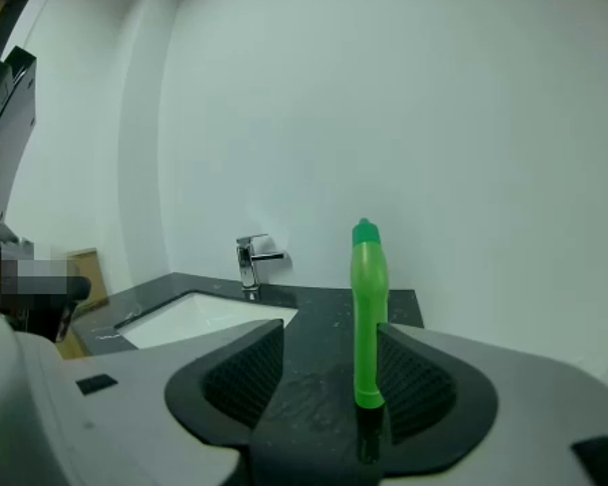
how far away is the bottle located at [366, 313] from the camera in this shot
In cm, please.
19.3
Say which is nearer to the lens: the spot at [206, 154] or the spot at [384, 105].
spot at [384, 105]
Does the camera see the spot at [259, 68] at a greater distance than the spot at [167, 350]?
Yes.
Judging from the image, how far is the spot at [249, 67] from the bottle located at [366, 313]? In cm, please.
82.4
